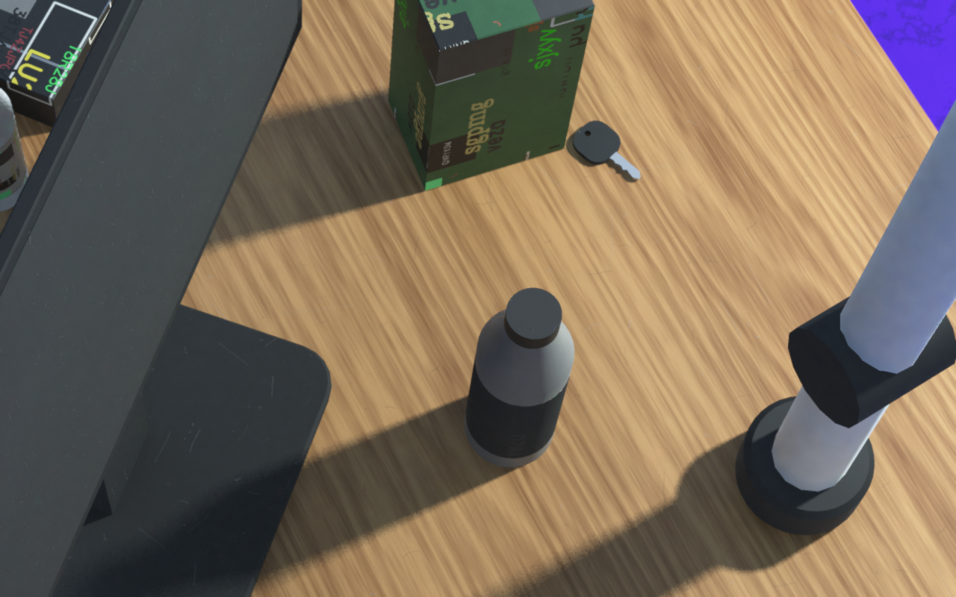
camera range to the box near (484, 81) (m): 1.28
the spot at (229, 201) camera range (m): 1.37
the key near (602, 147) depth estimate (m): 1.40
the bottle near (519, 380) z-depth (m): 1.20
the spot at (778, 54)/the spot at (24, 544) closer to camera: spot at (24, 544)
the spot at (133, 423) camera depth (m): 1.24
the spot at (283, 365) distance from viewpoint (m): 1.32
